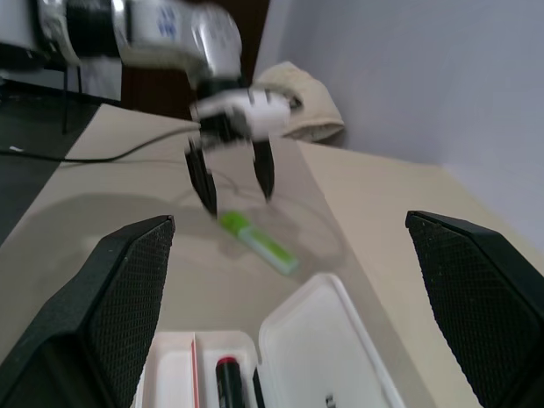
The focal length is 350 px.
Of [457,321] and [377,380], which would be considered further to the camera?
[377,380]

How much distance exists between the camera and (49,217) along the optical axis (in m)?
0.362

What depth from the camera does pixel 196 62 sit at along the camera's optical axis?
1.041 ft

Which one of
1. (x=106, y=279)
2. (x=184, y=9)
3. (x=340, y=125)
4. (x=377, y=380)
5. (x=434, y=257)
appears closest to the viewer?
(x=106, y=279)

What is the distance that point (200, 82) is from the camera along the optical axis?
32.8 cm

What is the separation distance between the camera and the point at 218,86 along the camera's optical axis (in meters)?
0.323

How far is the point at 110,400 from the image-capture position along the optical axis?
0.203 feet

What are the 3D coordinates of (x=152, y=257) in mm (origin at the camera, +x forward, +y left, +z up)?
(84, 29, -13)

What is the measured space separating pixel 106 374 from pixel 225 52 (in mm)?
314

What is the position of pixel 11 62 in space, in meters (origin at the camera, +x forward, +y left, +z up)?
(0.264, 0.204, 0.111)

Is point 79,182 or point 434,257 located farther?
point 79,182

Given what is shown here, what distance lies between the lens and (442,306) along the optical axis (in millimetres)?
84

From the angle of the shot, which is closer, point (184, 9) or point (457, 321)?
point (457, 321)

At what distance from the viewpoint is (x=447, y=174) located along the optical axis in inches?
30.94

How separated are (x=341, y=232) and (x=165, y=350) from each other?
289 mm

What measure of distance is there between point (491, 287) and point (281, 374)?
220mm

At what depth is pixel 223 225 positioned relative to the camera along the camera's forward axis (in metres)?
0.427

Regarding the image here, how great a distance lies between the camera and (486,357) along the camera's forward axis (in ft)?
0.226

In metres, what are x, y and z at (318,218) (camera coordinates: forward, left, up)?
(0.495, -0.065, -0.021)

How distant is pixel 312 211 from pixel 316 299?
261 mm

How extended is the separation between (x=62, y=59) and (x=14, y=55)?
3.5 centimetres

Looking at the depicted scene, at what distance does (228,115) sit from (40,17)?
0.533ft

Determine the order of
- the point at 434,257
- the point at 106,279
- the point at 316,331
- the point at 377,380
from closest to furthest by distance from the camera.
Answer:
the point at 106,279 < the point at 434,257 < the point at 377,380 < the point at 316,331
